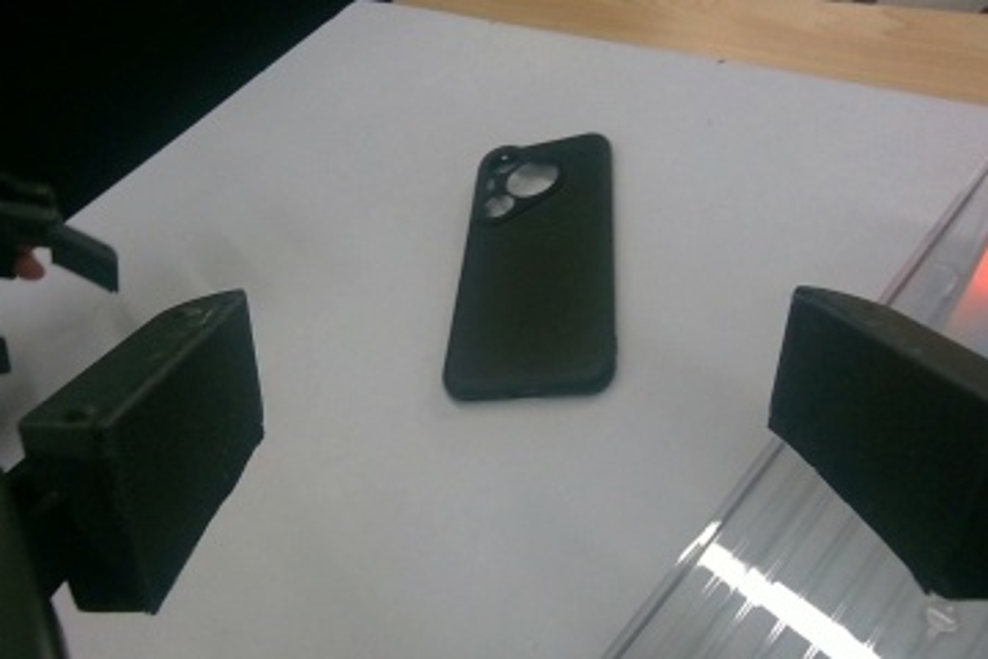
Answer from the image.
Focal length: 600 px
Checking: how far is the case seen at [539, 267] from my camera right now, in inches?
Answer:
11.4 in
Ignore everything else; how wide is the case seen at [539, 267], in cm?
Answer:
7.6 cm
